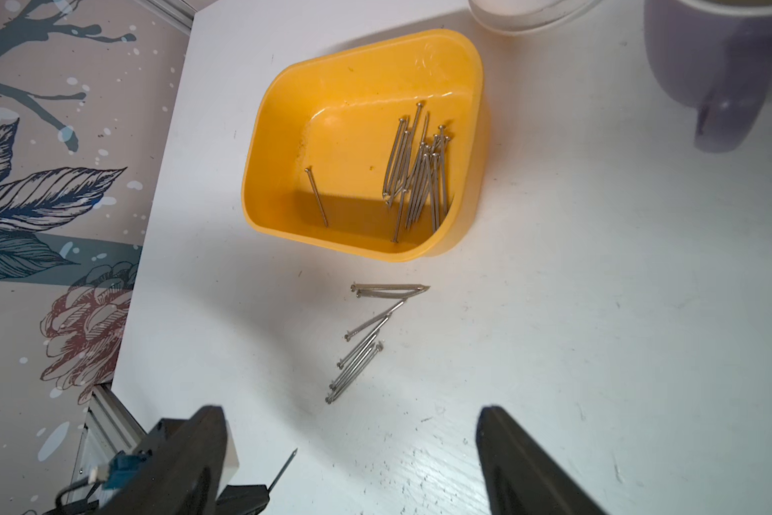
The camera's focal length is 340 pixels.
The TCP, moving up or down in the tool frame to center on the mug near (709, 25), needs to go 97mm up.
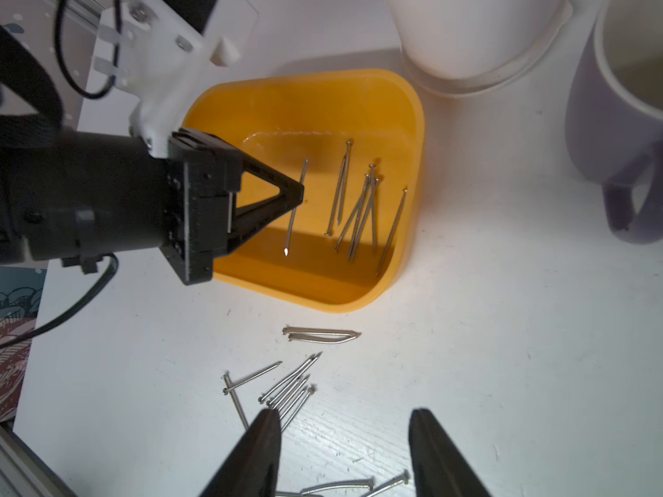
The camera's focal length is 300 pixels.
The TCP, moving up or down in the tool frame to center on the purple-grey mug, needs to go 71mm up.
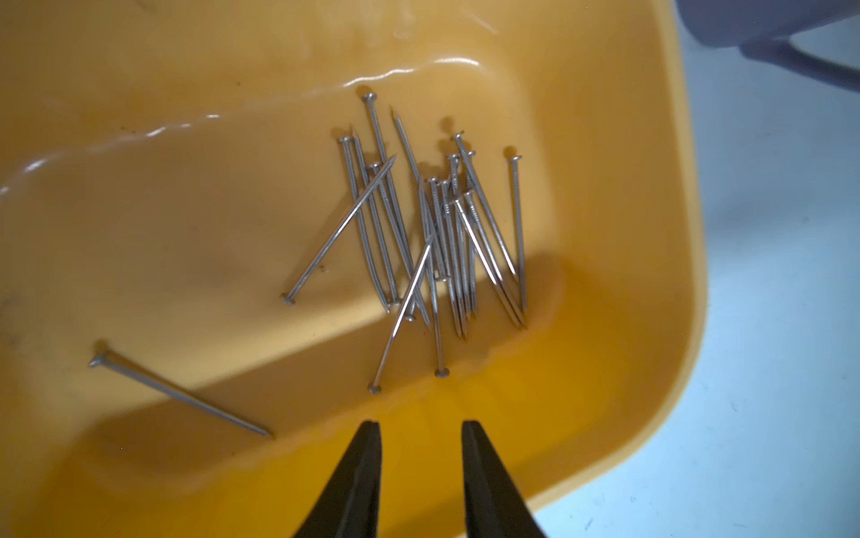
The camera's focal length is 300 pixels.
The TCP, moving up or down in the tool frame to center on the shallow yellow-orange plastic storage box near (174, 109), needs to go 85mm up.
